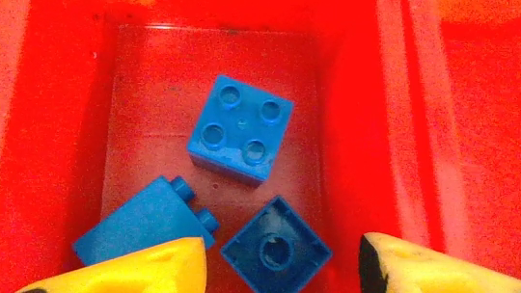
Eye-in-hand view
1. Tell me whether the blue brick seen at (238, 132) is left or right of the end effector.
left
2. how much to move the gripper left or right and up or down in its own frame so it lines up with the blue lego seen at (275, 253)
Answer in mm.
left by 1 and down by 40
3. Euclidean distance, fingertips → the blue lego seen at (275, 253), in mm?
57
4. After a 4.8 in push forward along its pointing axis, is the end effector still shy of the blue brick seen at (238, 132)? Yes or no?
No
